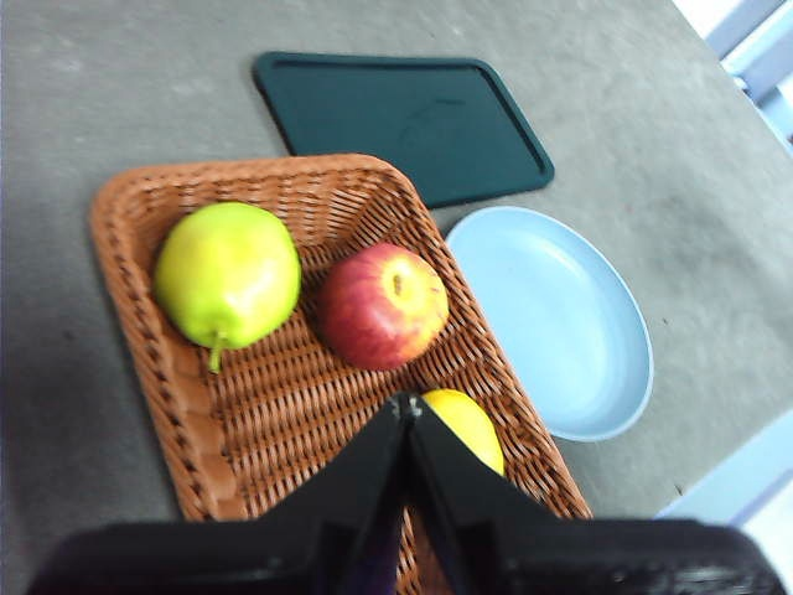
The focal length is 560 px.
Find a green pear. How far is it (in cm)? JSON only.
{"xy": [227, 273], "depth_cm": 27.1}
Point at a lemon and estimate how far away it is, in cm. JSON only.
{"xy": [455, 408], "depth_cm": 29.9}
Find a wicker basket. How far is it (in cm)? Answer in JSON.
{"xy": [245, 433], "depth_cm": 30.7}
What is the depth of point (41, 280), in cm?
31.1
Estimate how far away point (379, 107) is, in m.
0.499
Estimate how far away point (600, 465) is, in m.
0.423
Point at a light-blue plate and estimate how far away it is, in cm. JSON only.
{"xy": [563, 315], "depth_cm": 48.0}
